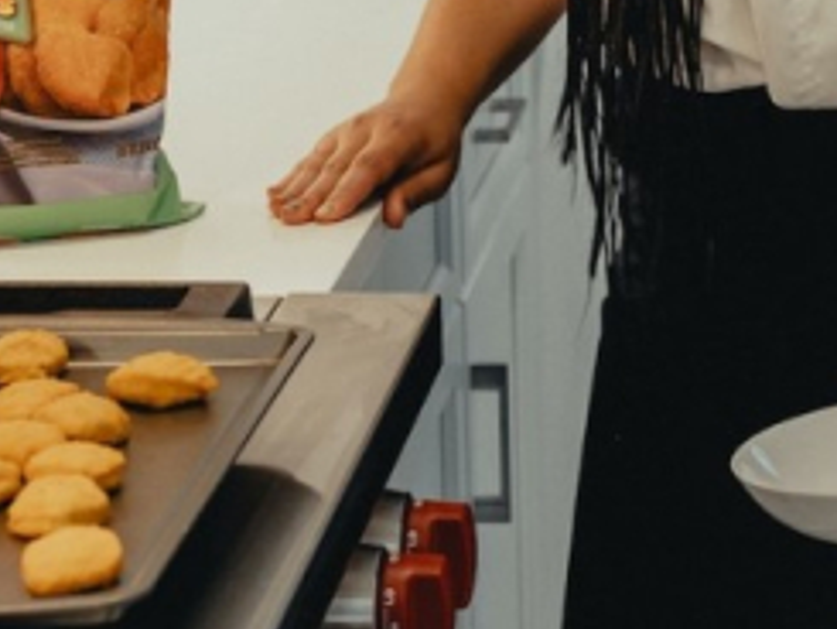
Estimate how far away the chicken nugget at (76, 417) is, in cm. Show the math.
Endpoints: (34, 412), (130, 425)
Actual size ~ 4.2 cm
Apparent size = sqrt((130 - 34)**2 + (425 - 412)**2) = 97 px
Focal length ~ 3140 px
Distance from the camera = focal length * actual size / apparent size = 3140 * 4.2 / 97 = 136.0 cm
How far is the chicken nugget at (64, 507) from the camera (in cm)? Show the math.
Endpoints: (6, 518), (109, 495)
Actual size ~ 4.2 cm
Apparent size = sqrt((109 - 6)**2 + (518 - 495)**2) = 106 px
Distance from the camera = focal length * actual size / apparent size = 3140 * 4.2 / 106 = 124.4 cm
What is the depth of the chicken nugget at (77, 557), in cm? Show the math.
Endpoints: (19, 567), (123, 553)
Actual size ~ 4.0 cm
Apparent size = sqrt((123 - 19)**2 + (567 - 553)**2) = 105 px
Distance from the camera = focal length * actual size / apparent size = 3140 * 4.0 / 105 = 119.6 cm
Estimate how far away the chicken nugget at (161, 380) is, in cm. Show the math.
Endpoints: (105, 391), (214, 372)
Actual size ~ 4.9 cm
Apparent size = sqrt((214 - 105)**2 + (391 - 372)**2) = 111 px
Distance from the camera = focal length * actual size / apparent size = 3140 * 4.9 / 111 = 138.6 cm
